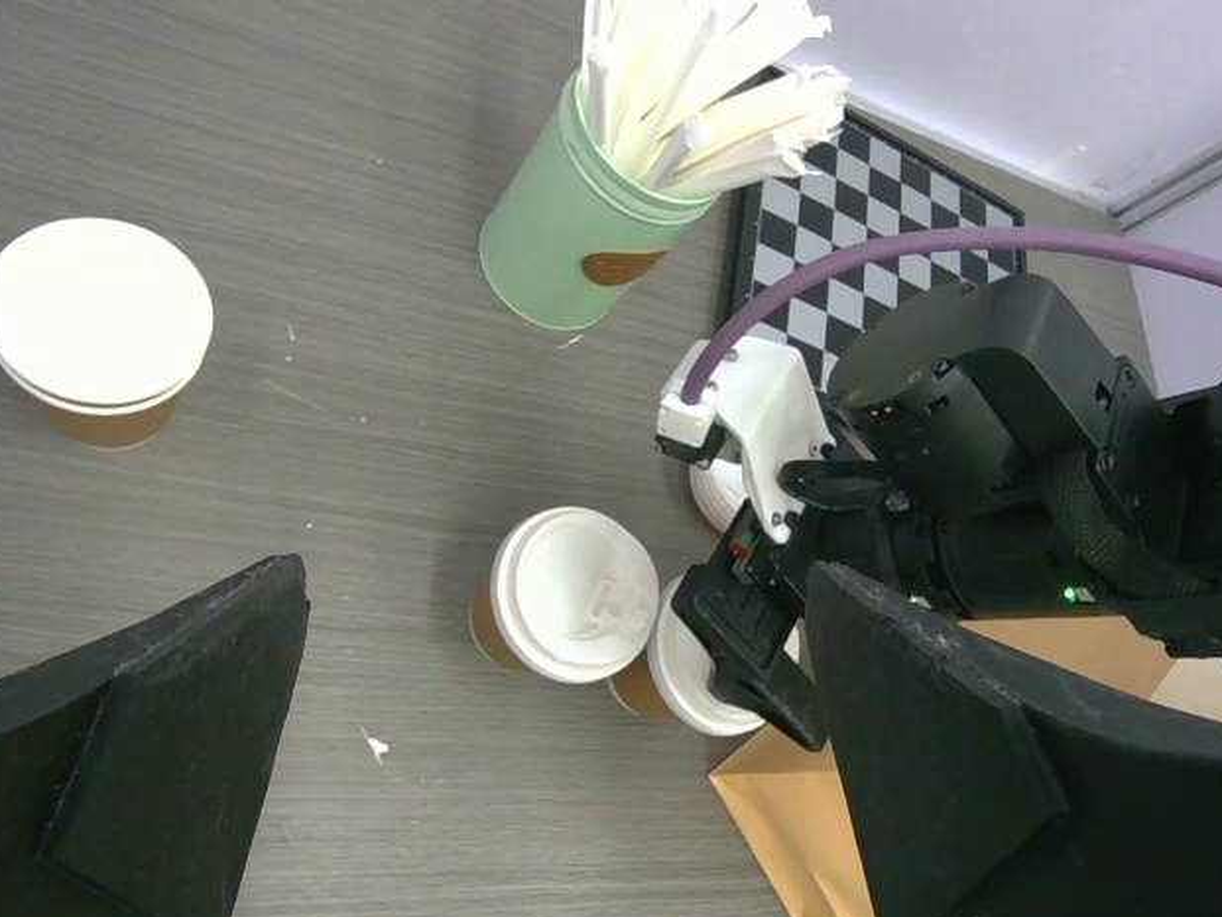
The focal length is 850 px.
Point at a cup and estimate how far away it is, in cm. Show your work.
Location: (583, 227)
Endpoints: (519, 168), (636, 276)
Size in the image = √((636 - 519)² + (276 - 168)²) = 159 px
Physical size ≈ 9.5 cm
Distance = focal length · physical size / size in the image = 850 · 9.5 / 159 = 50.8 cm
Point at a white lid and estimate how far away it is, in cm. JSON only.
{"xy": [97, 294], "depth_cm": 36.6}
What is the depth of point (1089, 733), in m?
0.073
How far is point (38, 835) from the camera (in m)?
0.075
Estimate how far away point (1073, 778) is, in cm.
7.2
